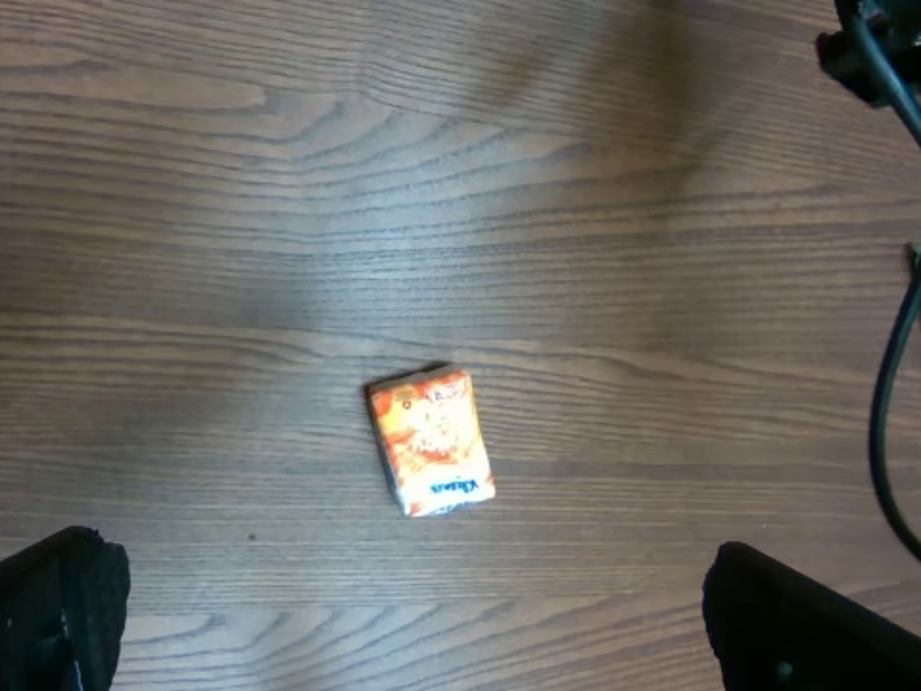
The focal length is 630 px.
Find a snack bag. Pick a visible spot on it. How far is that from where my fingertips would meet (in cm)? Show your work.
Where the fingertips would meet: at (405, 568), depth ≈ 9.5 cm
Snack bag: at (423, 404), depth ≈ 32.5 cm
Ahead = object depth - fingertip depth = 32.5 - 9.5 = 23.0 cm
Right of the fingertips ≈ 0.7 cm
Down from the fingertips ≈ -0.4 cm
Total distance = √(ahead² + right² + down²) = √(23.0² + 0.7² + (-0.4)²) = 23.0 cm
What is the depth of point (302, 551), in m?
0.352
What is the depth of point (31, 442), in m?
0.309
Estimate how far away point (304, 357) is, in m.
0.336
